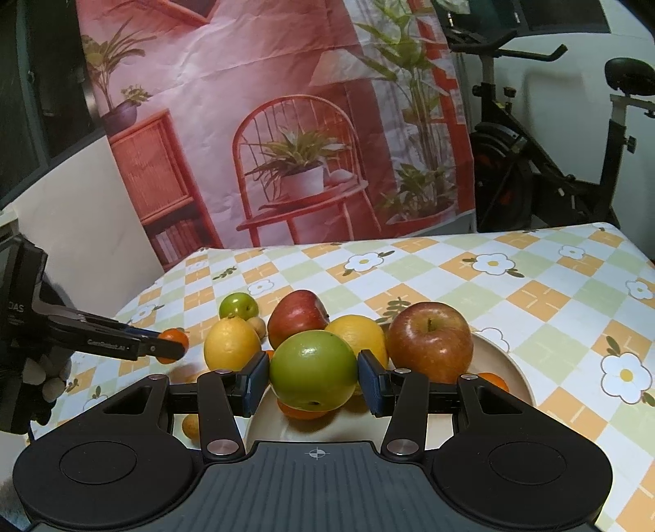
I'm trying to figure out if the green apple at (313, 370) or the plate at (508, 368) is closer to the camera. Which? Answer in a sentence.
Of the green apple at (313, 370) and the plate at (508, 368), the lower depth value goes to the green apple.
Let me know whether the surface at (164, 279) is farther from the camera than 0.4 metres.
Yes
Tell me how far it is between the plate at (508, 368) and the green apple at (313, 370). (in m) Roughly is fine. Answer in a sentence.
The vector from the plate at (508, 368) to the green apple at (313, 370) has a length of 0.15 metres.
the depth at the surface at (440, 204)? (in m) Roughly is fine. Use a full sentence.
The camera's distance to the surface at (440, 204) comes out to 1.11 metres.
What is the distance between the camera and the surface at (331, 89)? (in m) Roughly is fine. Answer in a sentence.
The image puts the surface at (331, 89) at a depth of 0.82 metres.
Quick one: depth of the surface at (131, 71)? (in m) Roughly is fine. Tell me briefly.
The surface at (131, 71) sits 0.61 metres from the camera.
